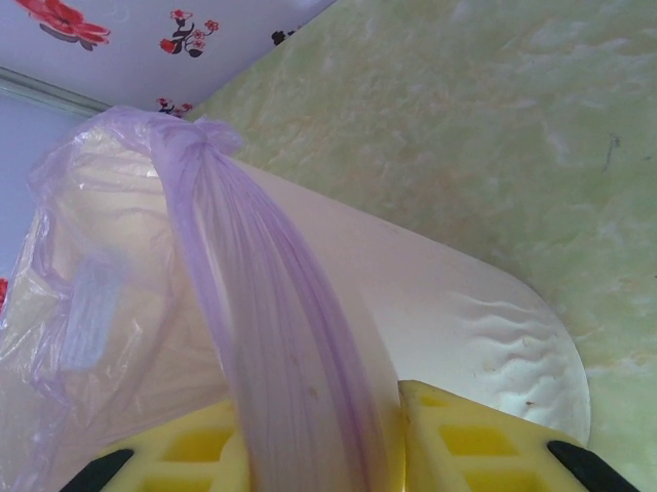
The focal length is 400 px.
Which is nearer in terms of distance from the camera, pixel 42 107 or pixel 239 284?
pixel 239 284

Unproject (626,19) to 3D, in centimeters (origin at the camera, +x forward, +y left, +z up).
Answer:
(29.3, -21.9, 16.8)

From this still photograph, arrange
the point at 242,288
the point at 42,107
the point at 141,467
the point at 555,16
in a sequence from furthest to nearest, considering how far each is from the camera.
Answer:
the point at 42,107 > the point at 555,16 > the point at 242,288 > the point at 141,467

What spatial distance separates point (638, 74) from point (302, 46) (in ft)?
1.365

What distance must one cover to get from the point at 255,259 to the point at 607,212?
0.295 m

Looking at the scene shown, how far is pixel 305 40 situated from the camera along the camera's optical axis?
1.840 feet

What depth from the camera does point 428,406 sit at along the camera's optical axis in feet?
0.268

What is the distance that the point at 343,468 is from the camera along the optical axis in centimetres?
7.9

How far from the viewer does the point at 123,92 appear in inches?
29.90

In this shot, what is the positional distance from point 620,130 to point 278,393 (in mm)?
324

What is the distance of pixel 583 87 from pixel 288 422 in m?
0.346

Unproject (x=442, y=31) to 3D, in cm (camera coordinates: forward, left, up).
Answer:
(40.3, -11.3, 21.9)

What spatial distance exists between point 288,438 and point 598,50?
363 millimetres

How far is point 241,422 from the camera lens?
7.5 centimetres

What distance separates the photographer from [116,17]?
1.907 ft

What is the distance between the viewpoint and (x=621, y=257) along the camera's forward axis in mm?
277

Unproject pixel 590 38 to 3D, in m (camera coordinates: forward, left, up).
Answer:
(0.308, -0.202, 0.163)

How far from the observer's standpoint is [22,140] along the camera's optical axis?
71.3 centimetres

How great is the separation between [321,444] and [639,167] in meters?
0.309

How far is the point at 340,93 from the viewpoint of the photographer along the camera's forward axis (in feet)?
1.630

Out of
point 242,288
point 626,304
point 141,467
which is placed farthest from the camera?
point 626,304

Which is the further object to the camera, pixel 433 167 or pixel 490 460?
pixel 433 167

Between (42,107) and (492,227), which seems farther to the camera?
(42,107)
